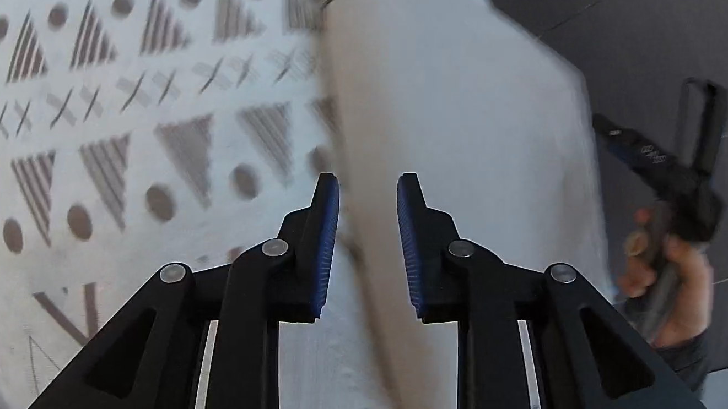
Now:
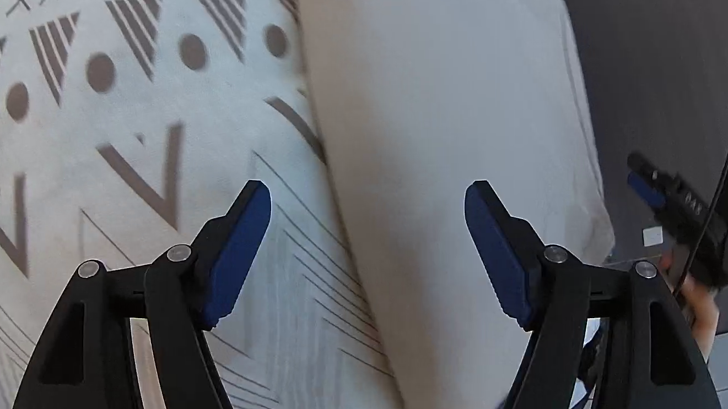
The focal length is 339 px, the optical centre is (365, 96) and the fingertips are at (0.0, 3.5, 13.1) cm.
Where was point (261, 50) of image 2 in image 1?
[307, 175]
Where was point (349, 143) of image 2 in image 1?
[384, 254]
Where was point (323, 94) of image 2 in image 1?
[363, 208]
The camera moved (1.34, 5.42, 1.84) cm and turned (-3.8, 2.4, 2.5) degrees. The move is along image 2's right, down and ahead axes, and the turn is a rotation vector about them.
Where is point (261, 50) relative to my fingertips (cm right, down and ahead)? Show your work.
Same point in image 1: (307, 175)
Lens distortion: small
Corrected for the turn = (307, 175) rotated by (3.8, -2.4, -2.5) degrees = (296, 155)
Disparity in y = 155 - 50 = 105 px
Pixels from centre = 155 - 96 = 59 px
Depth = (focal length * move down - pixels from centre * move ahead) / disparity = (339 * 5.42 - 59 * 1.84) / 105 = (1837.38 - 108.56) / 105 = 1728.82 / 105 = 16.5 cm
Right of the camera: about -5.3 cm
Down from the camera: about -2.3 cm
Offset = (right, down, depth) - fingertips = (-5.3, -2.3, 16.5) - (0.0, 3.5, 13.1) = (-5.3, -5.8, 3.4) cm
Would the fingertips close on that exact spot? no
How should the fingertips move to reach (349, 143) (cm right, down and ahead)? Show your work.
Same point in image 1: (384, 254)
Lens distortion: too large to triangulate
Depth: about 15.5 cm
Right of the camera = (x - centre x) * depth / focal length = (349 - 365) * 15.5 / 339 = -0.7 cm
Down from the camera = (y - centre y) * depth / focal length = (143 - 96) * 15.5 / 339 = 2.1 cm
Offset = (right, down, depth) - fingertips = (-0.7, 2.1, 15.5) - (0.0, 3.5, 13.1) = (-0.7, -1.4, 2.4) cm
Would the fingertips close on that exact spot? no
